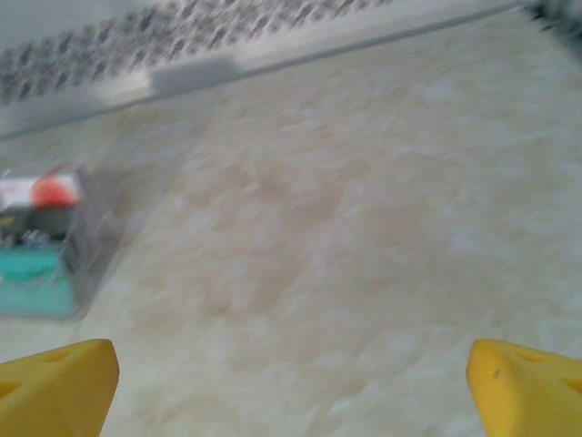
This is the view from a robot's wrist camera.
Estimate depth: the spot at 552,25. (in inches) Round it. 18 inches
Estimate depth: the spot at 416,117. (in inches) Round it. 15 inches
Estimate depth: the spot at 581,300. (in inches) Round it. 9 inches
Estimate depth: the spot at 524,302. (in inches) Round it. 10 inches
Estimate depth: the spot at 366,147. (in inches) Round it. 14 inches
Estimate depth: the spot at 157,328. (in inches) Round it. 12 inches
